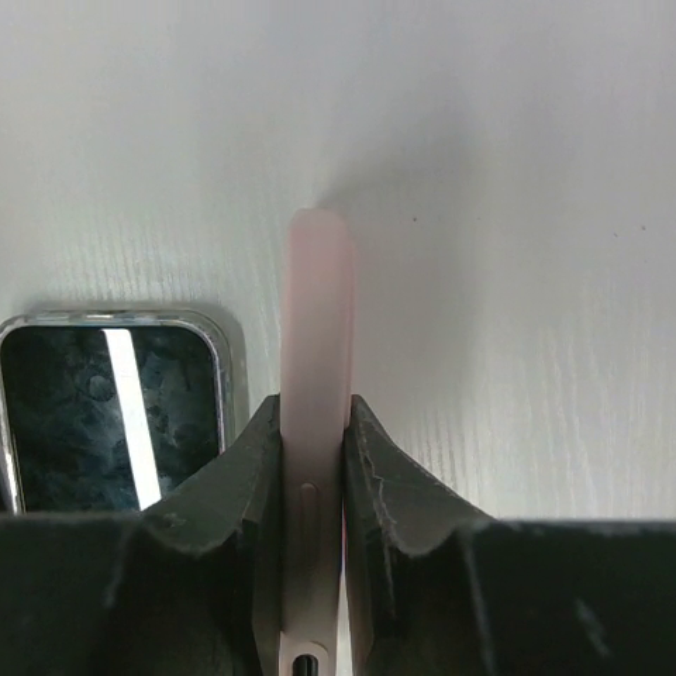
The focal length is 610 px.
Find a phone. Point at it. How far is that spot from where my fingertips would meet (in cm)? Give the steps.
Where the fingertips would meet: pixel (314, 408), depth ≈ 15.0 cm
Phone: pixel (110, 379), depth ≈ 18.7 cm
Ahead = object depth − fingertip depth = 18.7 − 15.0 = 3.7 cm
Right of the fingertips ≈ -6.3 cm
Down from the fingertips ≈ -0.5 cm
Total distance = √(ahead² + right² + down²) = √(3.7² + (-6.3)² + (-0.5)²) = 7.3 cm
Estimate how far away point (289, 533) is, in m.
0.115
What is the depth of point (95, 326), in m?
0.184
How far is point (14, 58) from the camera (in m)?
0.176
